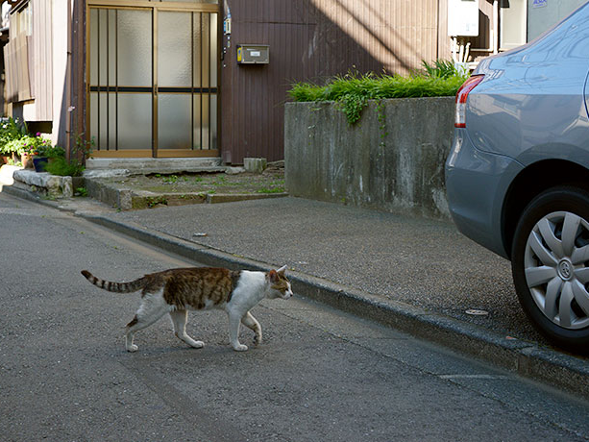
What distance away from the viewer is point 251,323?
514 cm

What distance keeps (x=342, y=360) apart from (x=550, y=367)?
3.77ft

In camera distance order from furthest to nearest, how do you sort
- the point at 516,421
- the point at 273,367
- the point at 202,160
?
the point at 202,160
the point at 273,367
the point at 516,421

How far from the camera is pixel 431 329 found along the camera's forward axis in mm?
5251

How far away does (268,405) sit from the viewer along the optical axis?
4025 mm

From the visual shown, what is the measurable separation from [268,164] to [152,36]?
329cm

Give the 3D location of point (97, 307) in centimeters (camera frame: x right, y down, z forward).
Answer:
(-143, 63, 621)

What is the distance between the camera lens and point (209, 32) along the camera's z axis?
1656 cm

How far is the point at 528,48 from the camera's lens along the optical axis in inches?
192

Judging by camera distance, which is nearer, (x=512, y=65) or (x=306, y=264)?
(x=512, y=65)

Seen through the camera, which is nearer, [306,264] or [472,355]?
[472,355]

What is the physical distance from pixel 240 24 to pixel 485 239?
38.6 feet

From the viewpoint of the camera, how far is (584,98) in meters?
4.25

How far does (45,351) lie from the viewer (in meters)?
4.96

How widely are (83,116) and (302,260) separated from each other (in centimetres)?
948

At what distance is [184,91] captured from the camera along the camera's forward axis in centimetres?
1650

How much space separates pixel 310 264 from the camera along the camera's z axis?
742 cm

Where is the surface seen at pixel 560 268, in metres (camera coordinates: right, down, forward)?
(1.37, 0.24, 4.37)

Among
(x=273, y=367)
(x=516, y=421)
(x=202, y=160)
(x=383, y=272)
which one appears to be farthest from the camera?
(x=202, y=160)

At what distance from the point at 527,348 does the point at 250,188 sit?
9300mm

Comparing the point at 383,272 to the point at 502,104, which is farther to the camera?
the point at 383,272

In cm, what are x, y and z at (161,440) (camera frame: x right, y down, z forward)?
(-55, 91, 355)

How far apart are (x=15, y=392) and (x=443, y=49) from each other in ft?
46.2
